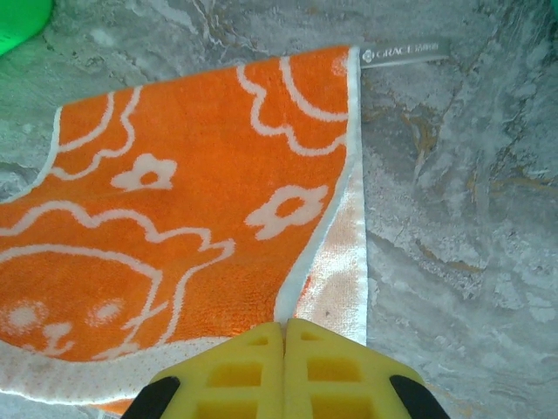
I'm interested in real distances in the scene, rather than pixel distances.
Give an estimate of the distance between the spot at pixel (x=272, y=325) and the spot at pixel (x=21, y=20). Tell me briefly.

That's roughly 38.7 cm.

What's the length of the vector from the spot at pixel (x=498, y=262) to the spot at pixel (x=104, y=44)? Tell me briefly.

About 35.8 cm.

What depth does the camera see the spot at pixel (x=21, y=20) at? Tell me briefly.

I'd estimate 31.3 cm.

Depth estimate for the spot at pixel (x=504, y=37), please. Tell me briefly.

It's 20.7 cm away.

